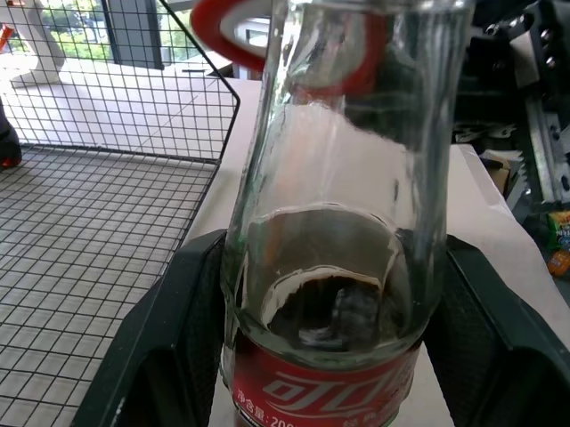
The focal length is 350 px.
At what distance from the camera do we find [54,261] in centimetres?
23.1

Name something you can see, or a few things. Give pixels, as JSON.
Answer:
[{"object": "red label band", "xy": [325, 391]}]

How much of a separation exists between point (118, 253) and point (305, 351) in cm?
20.9

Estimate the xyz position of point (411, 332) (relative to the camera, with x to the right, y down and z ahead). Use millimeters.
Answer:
(25, 23, 69)

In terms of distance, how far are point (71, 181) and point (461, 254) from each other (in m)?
0.319

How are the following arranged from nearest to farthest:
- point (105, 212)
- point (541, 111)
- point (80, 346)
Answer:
point (541, 111)
point (80, 346)
point (105, 212)

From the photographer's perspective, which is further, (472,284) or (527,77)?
(527,77)

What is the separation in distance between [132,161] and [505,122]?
30.2 cm

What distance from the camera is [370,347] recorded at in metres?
0.066

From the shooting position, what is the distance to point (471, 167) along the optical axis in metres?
0.371

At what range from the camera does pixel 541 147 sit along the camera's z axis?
0.117m

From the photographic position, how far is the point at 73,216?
268mm

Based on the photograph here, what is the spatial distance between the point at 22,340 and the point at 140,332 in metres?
0.179

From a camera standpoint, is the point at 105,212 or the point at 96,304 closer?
the point at 96,304

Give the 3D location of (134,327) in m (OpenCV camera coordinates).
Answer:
(-0.027, 0.020, 0.062)

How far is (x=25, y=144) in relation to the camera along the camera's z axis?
343mm

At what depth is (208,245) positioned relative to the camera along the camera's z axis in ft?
0.255

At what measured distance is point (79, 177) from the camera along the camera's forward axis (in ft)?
1.003
